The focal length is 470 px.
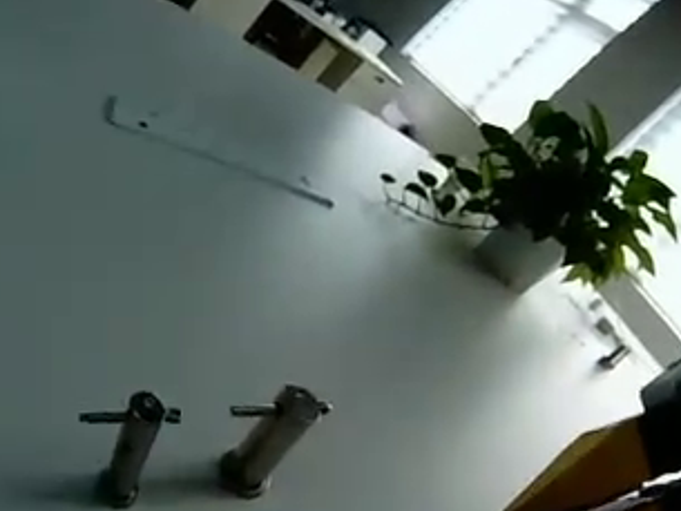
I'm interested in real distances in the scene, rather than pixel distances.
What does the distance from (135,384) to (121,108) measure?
0.31 m

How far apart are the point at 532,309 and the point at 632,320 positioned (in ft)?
5.44

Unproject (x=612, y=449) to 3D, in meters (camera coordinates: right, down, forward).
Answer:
(0.077, 0.056, 0.112)

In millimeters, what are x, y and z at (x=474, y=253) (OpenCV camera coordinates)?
(248, -6, 856)

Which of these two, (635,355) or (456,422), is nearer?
(456,422)

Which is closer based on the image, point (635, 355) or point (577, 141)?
point (577, 141)

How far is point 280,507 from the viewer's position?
217 millimetres

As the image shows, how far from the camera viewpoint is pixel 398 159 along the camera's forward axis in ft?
3.36

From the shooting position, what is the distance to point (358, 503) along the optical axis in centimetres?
24.7

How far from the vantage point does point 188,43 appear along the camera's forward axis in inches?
27.74

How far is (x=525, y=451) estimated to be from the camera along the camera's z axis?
0.41 metres

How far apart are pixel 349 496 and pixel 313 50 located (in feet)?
11.96

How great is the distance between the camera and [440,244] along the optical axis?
755mm

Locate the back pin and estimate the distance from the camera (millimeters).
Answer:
(130, 447), 151 millimeters

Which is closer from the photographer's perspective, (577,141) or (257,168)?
(257,168)

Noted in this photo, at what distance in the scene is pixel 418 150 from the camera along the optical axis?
4.286 feet

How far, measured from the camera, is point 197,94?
0.57 metres

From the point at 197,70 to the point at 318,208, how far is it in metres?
0.30
